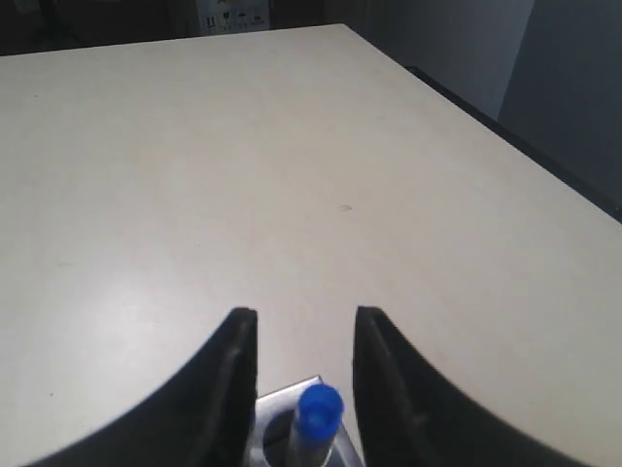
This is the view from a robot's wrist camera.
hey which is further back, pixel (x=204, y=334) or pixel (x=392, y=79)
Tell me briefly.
Checking pixel (x=204, y=334) against pixel (x=392, y=79), the farther from the camera turns out to be pixel (x=392, y=79).

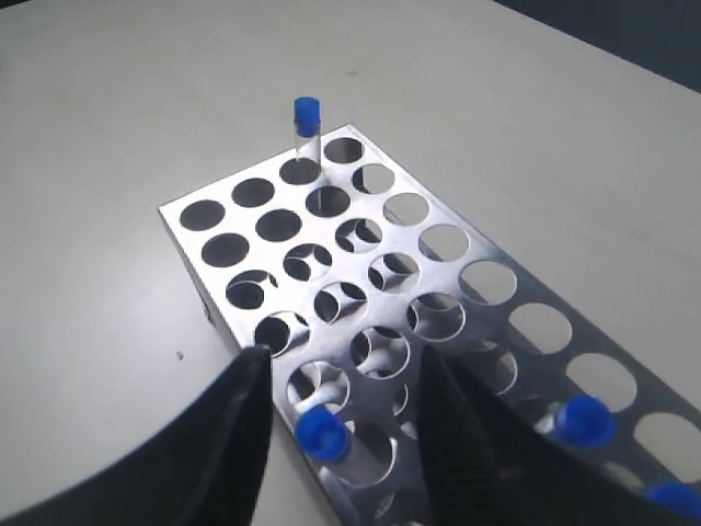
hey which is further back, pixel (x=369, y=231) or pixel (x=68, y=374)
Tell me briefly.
Checking pixel (x=369, y=231) against pixel (x=68, y=374), the farther from the camera turns out to be pixel (x=68, y=374).

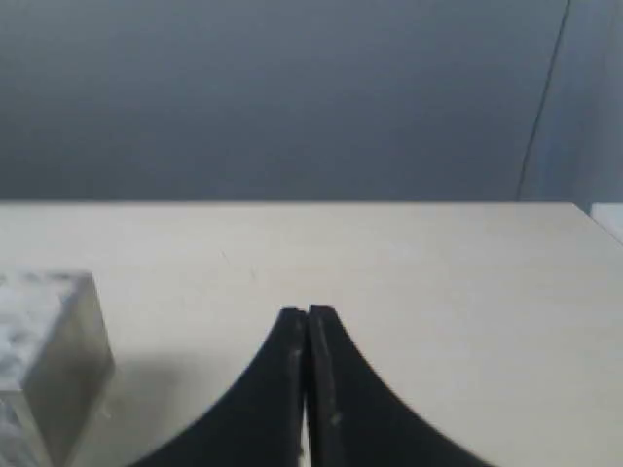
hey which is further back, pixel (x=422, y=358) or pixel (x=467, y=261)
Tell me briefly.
Checking pixel (x=422, y=358) against pixel (x=467, y=261), the farther from the camera turns out to be pixel (x=467, y=261).

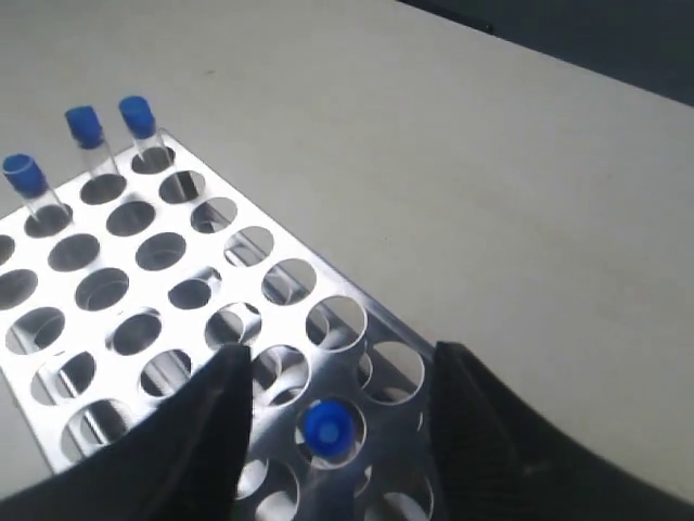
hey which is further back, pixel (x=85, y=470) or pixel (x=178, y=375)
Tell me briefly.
Checking pixel (x=85, y=470) against pixel (x=178, y=375), the farther from the camera turns out to be pixel (x=178, y=375).

